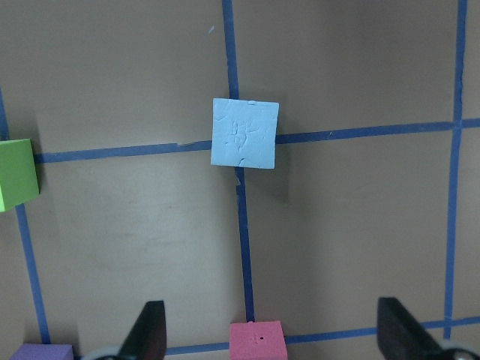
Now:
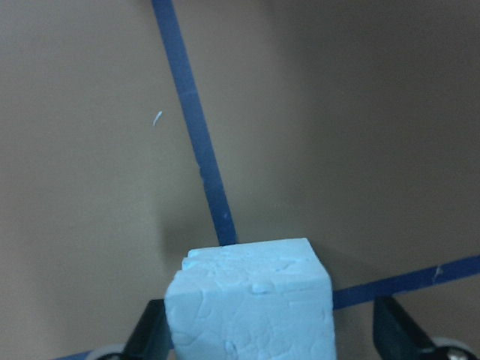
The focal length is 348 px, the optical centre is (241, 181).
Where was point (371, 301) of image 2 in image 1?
[297, 143]
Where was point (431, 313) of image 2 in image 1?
[324, 154]
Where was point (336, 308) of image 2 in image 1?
[279, 143]
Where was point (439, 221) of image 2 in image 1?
[336, 108]
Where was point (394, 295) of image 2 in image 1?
[308, 141]
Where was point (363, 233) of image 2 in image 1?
[299, 107]
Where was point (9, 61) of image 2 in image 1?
out of view
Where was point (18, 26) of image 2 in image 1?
out of view
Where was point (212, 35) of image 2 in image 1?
out of view
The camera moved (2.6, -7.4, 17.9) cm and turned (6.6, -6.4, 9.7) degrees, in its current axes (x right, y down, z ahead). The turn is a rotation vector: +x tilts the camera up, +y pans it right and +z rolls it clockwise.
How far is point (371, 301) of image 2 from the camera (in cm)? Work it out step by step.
Match in image 1: (297, 143)
Lens distortion: small
Without the rotation = (297, 143) rotated by (-6.6, 6.4, -9.7) degrees = (333, 170)
Parallax in y = 170 - 301 = -131 px
Pixels from centre = 170 - 181 = -11 px
Depth = (focal length × move down - pixels from centre × move ahead) / parallax = (348 × (-7.4) - (-11) × 17.9) / (-131) = (-2575.2 - (-196.9)) / (-131) = -2378.3 / (-131) = 18.2 cm
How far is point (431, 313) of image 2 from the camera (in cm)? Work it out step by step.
Match in image 1: (324, 154)
Lens distortion: small
Without the rotation = (324, 154) rotated by (-6.6, 6.4, -9.7) degrees = (363, 176)
Parallax in y = 176 - 313 = -137 px
Pixels from centre = 176 - 181 = -5 px
Depth = (focal length × move down - pixels from centre × move ahead) / parallax = (348 × (-7.4) - (-5) × 17.9) / (-137) = (-2575.2 - (-89.5)) / (-137) = -2485.7 / (-137) = 18.1 cm
